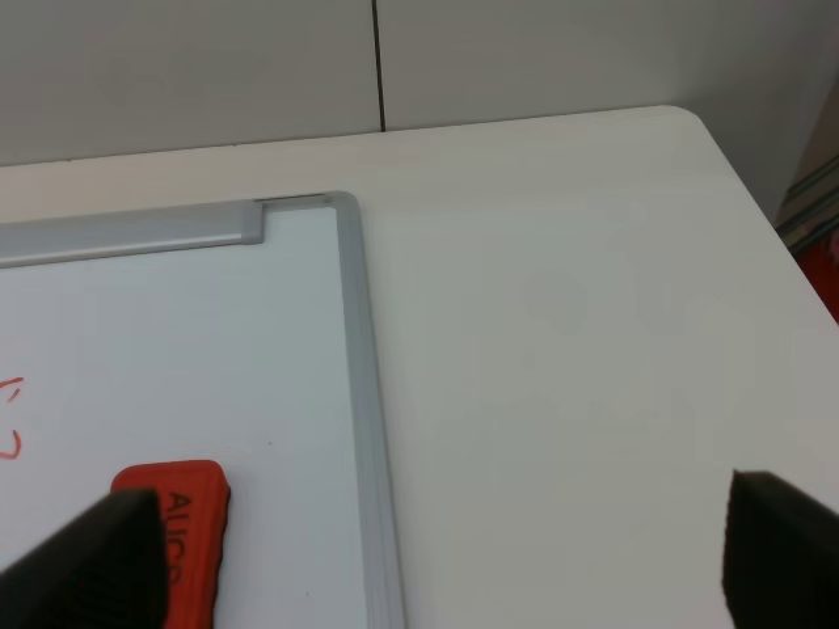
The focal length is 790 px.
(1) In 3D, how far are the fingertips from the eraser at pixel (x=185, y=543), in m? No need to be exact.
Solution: roughly 0.30 m
